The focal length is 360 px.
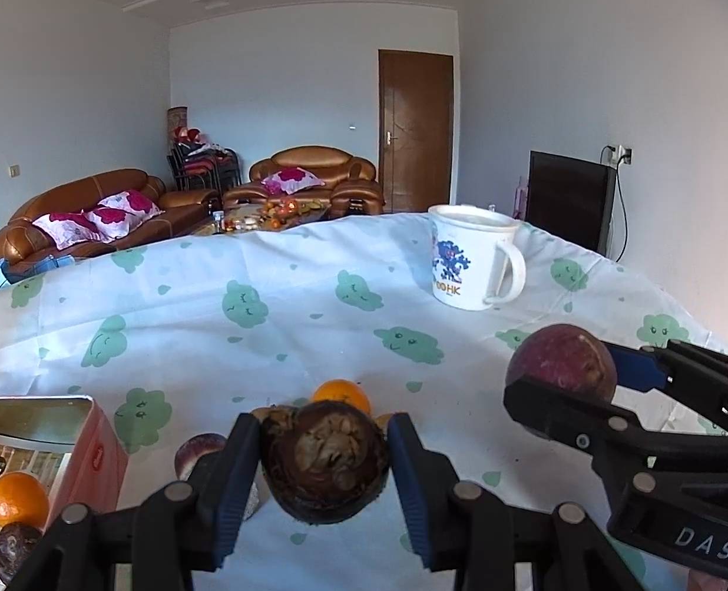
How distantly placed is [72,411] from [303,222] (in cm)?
197.1

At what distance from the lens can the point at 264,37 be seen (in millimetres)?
3385

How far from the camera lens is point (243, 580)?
11.5cm

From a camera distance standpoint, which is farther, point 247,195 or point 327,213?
point 247,195

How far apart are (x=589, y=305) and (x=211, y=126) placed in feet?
14.893

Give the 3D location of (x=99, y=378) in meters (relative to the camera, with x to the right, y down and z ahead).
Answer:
(-0.218, 0.064, 0.234)

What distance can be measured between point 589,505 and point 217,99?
471.4 cm

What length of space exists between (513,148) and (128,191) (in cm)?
327.3

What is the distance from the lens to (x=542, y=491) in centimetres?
16.6

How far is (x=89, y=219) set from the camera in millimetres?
1928

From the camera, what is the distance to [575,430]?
9.8 cm

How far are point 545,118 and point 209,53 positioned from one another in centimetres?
381.8

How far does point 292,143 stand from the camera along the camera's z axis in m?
3.931

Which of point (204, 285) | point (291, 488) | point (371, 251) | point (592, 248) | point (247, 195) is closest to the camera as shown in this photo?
point (291, 488)

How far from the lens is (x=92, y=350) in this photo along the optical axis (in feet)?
0.862

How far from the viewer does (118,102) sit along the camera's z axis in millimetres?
2659

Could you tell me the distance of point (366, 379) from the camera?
0.257m

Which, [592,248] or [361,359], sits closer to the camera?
[361,359]

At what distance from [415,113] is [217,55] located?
2500mm

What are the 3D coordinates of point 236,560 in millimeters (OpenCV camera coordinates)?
(-56, 121, 124)

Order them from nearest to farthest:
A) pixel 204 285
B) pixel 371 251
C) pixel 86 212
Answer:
pixel 204 285 → pixel 371 251 → pixel 86 212

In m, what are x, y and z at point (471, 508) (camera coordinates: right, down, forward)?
(0.025, 0.047, 0.068)

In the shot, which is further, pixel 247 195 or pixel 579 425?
pixel 247 195
